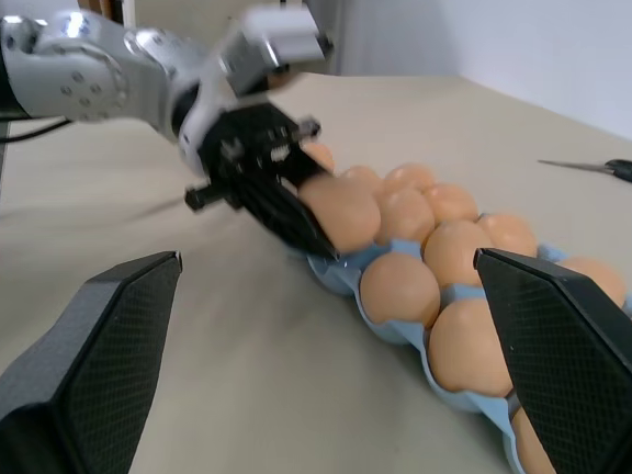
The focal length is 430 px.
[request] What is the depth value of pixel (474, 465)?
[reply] Approximately 0.190 m.
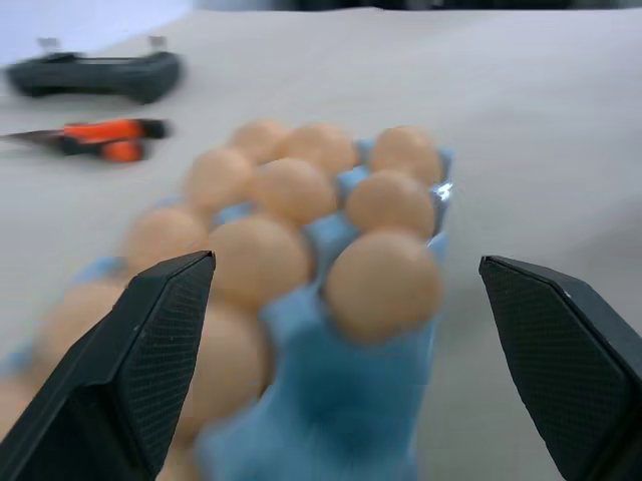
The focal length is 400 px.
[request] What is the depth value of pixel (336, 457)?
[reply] Approximately 0.122 m.
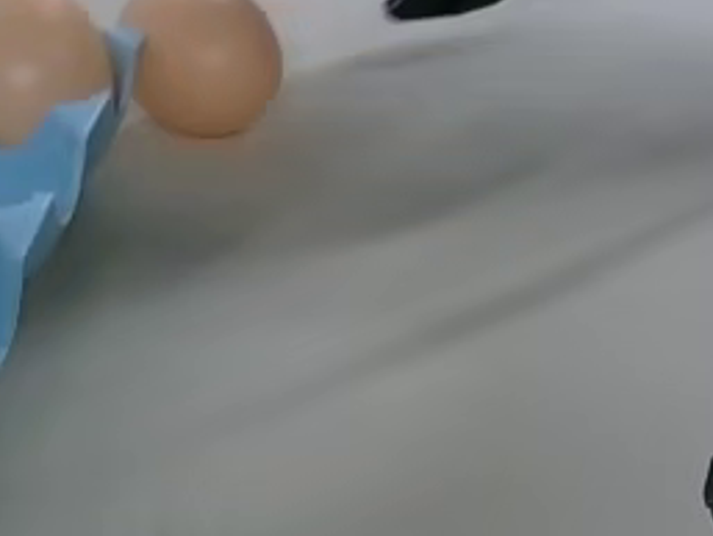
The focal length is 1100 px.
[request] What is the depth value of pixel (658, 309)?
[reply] Approximately 0.258 m.
